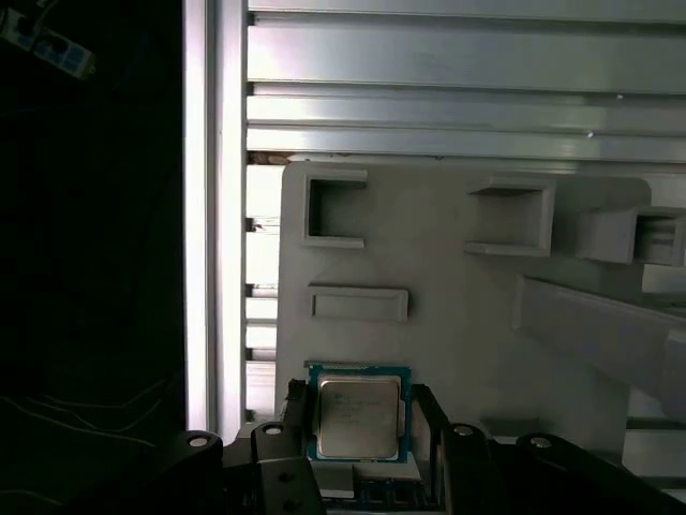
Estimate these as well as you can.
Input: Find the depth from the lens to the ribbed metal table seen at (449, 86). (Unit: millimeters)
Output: 248 mm
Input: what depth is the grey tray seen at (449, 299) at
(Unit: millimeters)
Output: 252 mm
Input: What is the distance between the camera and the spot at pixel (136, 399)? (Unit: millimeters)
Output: 1141 mm
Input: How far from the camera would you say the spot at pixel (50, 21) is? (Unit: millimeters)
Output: 1036 mm
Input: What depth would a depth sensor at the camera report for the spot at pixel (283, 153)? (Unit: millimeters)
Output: 256 mm
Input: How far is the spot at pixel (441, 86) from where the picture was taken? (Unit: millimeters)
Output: 249 mm
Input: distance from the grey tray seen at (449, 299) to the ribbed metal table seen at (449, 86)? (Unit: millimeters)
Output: 126 mm
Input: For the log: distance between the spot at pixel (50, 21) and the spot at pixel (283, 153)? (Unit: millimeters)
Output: 1164 mm
